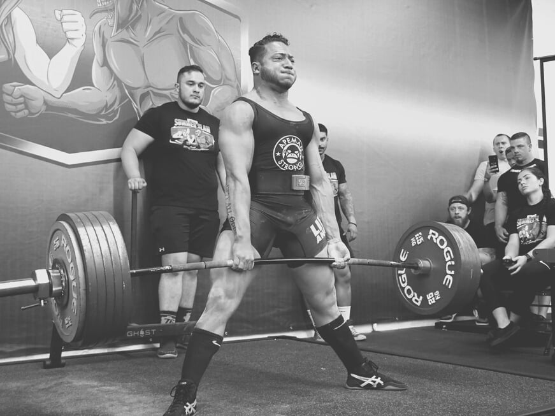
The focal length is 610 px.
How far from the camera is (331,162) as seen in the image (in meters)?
4.38

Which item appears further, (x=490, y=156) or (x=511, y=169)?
(x=490, y=156)

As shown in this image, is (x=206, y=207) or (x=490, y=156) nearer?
(x=206, y=207)

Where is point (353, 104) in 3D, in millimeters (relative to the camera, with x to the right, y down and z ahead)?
(591, -810, 4777)

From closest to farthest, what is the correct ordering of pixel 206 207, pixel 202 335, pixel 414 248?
1. pixel 202 335
2. pixel 414 248
3. pixel 206 207

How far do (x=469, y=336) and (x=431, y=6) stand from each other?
2.90m

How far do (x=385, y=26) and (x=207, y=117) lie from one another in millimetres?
2110

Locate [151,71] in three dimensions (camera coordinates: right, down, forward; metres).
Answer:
(-0.77, -0.84, 3.79)

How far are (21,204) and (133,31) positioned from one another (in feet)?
4.03

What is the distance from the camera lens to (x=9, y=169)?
3307 mm

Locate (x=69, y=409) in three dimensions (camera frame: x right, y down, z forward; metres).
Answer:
(-0.77, 0.74, 2.27)

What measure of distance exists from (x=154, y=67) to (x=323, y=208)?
6.03 feet

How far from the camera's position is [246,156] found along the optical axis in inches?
91.1

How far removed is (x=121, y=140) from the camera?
366 cm

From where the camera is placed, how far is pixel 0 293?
1.98m

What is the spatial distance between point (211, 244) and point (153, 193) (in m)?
0.45

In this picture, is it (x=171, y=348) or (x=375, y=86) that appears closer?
(x=171, y=348)

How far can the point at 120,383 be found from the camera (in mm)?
2728

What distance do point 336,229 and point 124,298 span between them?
2.96 feet

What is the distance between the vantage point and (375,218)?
4.88m

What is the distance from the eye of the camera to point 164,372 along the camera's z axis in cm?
296

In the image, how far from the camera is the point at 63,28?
349 cm

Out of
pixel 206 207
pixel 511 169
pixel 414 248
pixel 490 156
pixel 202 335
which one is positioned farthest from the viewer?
pixel 490 156
